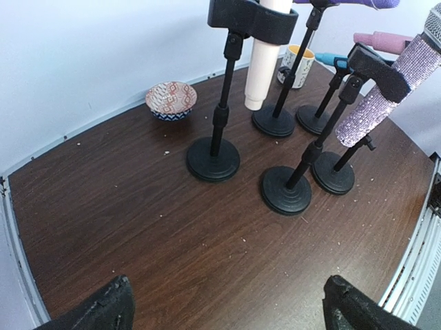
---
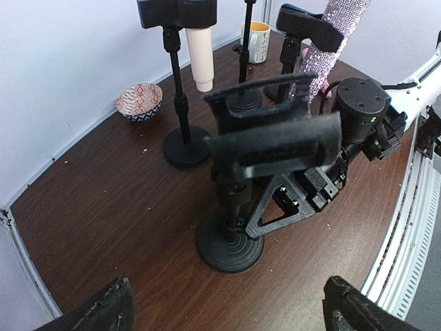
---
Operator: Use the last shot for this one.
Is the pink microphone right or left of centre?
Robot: Right.
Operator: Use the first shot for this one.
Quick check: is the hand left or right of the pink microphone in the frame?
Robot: Left.
